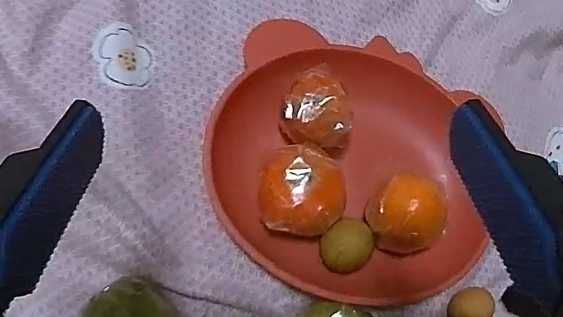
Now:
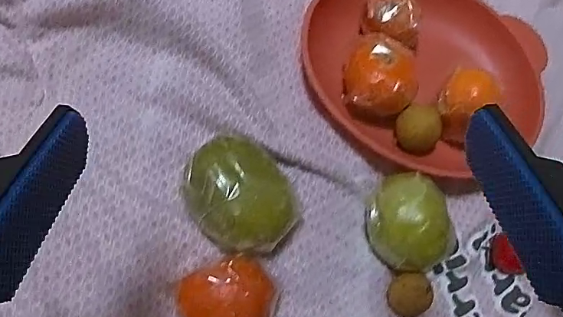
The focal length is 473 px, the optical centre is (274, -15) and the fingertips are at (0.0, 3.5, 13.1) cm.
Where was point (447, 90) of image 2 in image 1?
[381, 204]
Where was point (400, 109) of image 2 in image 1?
[325, 229]
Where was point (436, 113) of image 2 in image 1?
[368, 231]
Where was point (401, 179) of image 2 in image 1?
[326, 309]
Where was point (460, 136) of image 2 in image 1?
[398, 249]
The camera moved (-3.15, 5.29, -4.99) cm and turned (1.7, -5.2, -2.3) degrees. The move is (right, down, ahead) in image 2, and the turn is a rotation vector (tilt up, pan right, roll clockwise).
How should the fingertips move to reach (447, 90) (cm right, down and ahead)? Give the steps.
Same point in image 1: (381, 204)
Lens distortion: too large to triangulate
Estimated depth ≈ 23.9 cm
Right of the camera ≈ 9.4 cm
Down from the camera ≈ 5.7 cm
From the fingertips = (right, down, depth) - fingertips = (9.4, 5.7, 23.9) - (0.0, 3.5, 13.1) = (9.4, 2.2, 10.8) cm
If I closed now, would that point be between the fingertips? no
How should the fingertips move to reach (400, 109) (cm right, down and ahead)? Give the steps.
Same point in image 1: (325, 229)
Lens distortion: too large to triangulate
Estimated depth ≈ 23.9 cm
Right of the camera ≈ 6.7 cm
Down from the camera ≈ 6.6 cm
From the fingertips = (right, down, depth) - fingertips = (6.7, 6.6, 23.9) - (0.0, 3.5, 13.1) = (6.7, 3.1, 10.8) cm
If I closed now, would that point be between the fingertips? no
